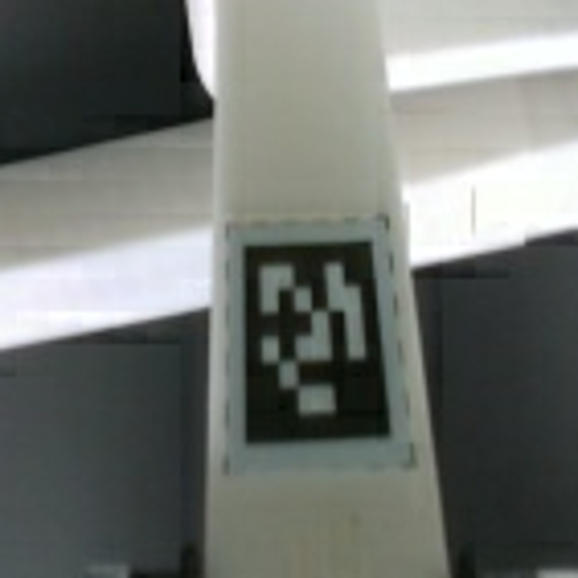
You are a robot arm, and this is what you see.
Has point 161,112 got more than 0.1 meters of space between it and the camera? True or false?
true
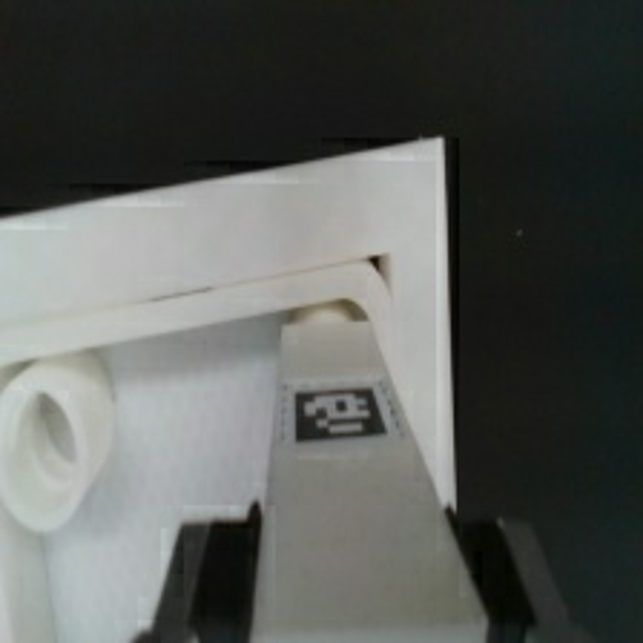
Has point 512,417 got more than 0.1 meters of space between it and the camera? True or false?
true
